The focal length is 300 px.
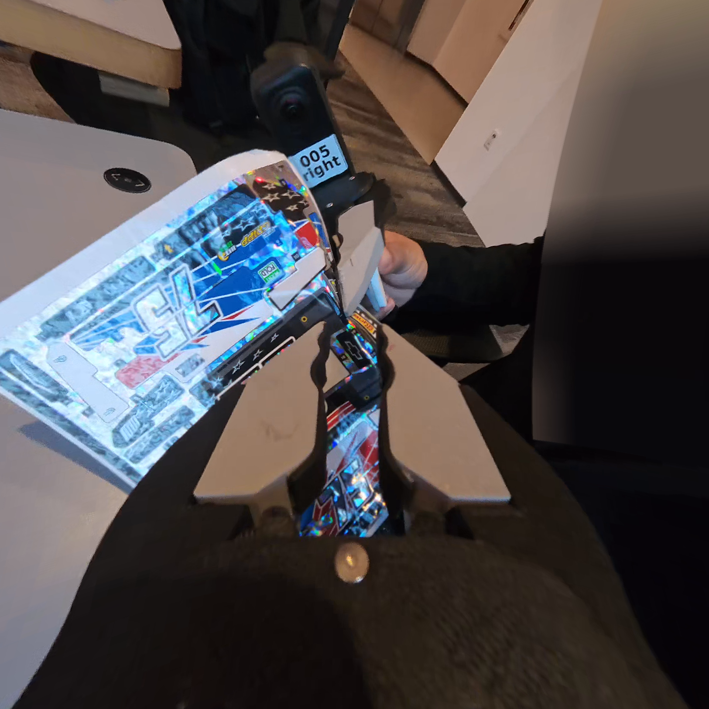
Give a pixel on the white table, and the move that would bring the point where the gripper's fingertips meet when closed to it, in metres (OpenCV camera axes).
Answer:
[57,161], offset (-0.250, -0.148, 0.099)

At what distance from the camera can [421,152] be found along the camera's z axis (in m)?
2.852

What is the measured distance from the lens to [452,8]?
466.7 centimetres

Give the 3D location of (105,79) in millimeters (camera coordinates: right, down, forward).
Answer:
(-264, -292, 316)

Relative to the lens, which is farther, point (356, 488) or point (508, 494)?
point (356, 488)

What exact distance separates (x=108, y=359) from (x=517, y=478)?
0.482 feet

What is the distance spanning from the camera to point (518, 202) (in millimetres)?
2174

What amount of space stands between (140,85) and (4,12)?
12.5cm

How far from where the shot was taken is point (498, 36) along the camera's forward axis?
4.386 meters

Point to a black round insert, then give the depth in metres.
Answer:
(127, 179), 0.273 metres

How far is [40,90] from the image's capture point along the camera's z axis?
1174 millimetres

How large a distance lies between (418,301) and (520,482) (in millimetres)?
310

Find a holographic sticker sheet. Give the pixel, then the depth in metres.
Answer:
(161, 307), 0.124 metres

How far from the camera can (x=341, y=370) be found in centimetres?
15.3

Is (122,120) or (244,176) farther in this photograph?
(122,120)

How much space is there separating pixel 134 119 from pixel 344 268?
0.842 m

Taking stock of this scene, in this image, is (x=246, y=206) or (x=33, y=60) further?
(x=33, y=60)

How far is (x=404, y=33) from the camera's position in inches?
187.82

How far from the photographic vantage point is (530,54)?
198.7 cm

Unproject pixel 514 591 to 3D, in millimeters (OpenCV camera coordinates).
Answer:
(25, 37, 47)
